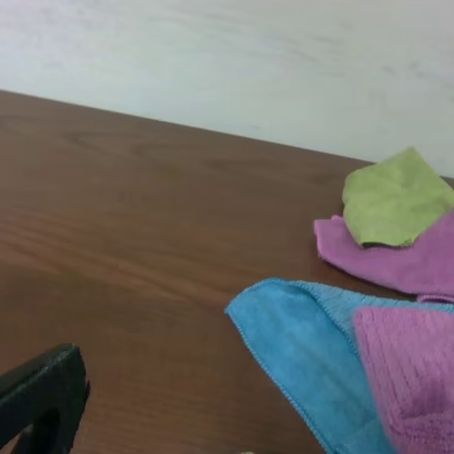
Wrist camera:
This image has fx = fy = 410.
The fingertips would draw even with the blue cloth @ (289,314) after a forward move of 0.19 m.
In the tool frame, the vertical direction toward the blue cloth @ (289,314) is down.
